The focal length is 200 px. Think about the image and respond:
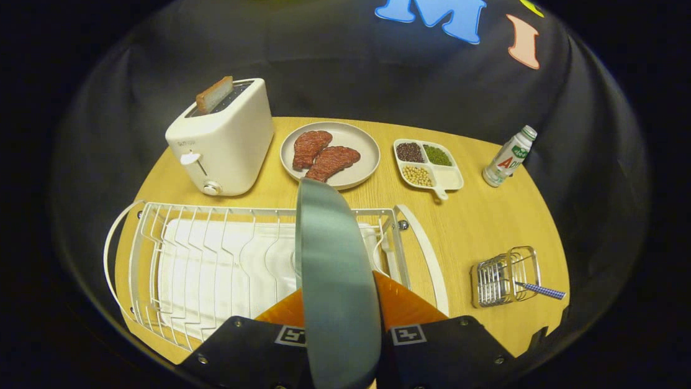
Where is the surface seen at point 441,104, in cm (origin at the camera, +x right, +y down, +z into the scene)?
(31.2, -34.3, 56.0)

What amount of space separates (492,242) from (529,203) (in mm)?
234

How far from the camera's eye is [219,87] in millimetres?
267

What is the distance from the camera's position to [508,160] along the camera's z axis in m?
0.342

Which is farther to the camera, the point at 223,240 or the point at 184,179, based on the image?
the point at 184,179

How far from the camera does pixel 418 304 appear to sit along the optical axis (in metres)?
0.088

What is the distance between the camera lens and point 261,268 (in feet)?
0.802

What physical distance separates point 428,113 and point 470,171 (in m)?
0.294

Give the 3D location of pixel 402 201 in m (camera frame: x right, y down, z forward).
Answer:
(0.104, 0.014, 0.359)

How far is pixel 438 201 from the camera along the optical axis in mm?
366

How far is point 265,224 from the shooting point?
28.6 cm

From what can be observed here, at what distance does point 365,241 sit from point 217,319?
26.1cm

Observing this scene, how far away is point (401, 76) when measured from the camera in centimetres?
49.1

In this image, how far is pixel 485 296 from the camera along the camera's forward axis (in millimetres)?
223

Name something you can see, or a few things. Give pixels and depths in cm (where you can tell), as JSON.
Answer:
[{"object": "white wire dish rack", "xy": [200, 262]}, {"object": "cream toaster", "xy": [222, 141], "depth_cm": 23.5}, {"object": "small bottle", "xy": [508, 156], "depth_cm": 33.8}, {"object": "blue checked handle", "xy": [541, 289]}, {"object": "small metal wire basket", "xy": [506, 276]}, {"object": "grey-green plate", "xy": [334, 274]}]

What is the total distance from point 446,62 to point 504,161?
387mm

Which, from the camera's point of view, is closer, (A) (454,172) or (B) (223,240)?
(B) (223,240)

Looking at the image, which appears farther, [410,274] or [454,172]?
[454,172]
